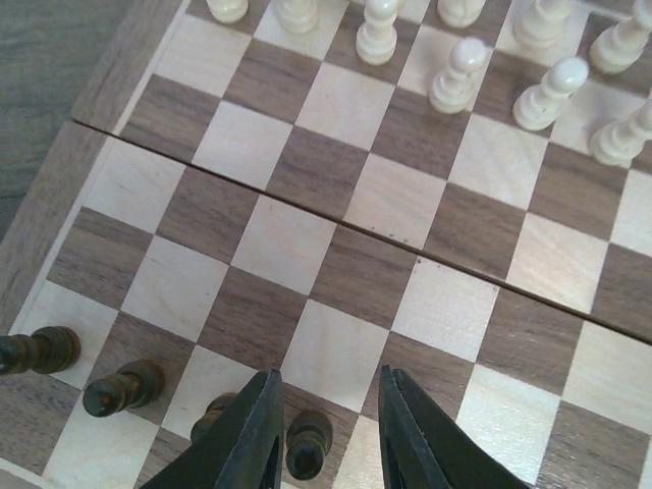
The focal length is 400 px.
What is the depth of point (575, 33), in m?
0.16
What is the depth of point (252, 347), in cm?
13.9
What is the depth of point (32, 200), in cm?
15.0
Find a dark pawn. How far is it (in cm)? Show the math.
Pixel: (137, 384)
Endpoints: (83, 402), (163, 375)
Apparent span = sqrt((163 - 83)**2 + (402 - 375)**2) = 84 px
Physical span ~ 2.7 cm
Depth = focal length * physical span / apparent span = 400 * 2.7 / 84 = 12.9 cm
